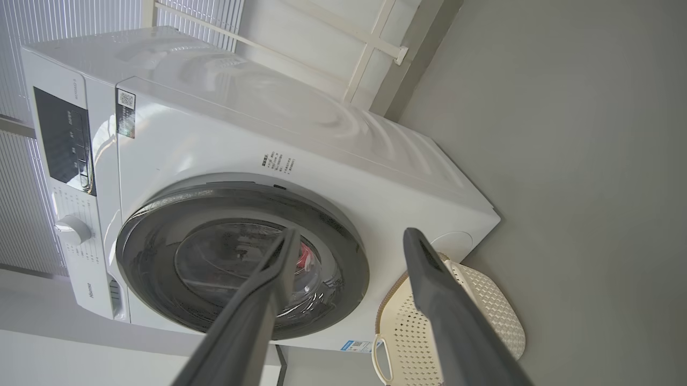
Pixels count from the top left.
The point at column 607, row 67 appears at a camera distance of 408 millimetres.
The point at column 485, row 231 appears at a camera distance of 513 millimetres.
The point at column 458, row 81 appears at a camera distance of 828 millimetres.
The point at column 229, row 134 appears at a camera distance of 385 millimetres.
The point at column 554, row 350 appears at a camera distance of 382 millimetres.
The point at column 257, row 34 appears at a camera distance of 903 millimetres.
